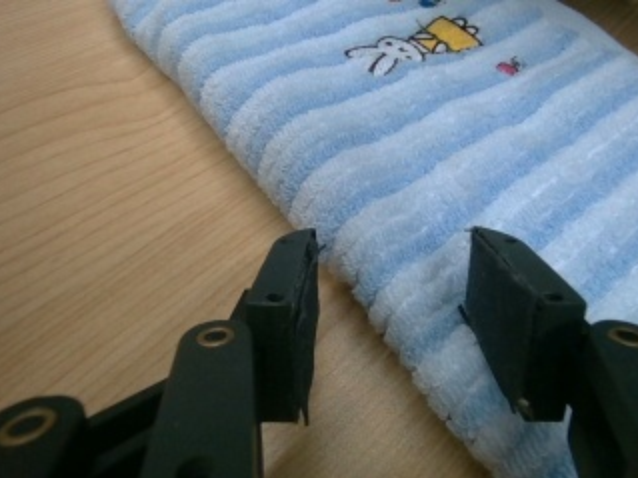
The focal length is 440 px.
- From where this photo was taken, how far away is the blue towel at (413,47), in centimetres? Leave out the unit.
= 16.3
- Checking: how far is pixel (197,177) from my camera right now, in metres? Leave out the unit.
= 0.147
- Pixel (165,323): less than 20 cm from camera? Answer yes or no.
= Yes.
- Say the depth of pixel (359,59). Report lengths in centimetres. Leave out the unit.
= 15.5
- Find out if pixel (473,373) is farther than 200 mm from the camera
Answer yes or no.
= No.
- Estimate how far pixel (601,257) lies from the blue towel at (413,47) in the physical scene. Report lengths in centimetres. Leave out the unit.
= 10.4
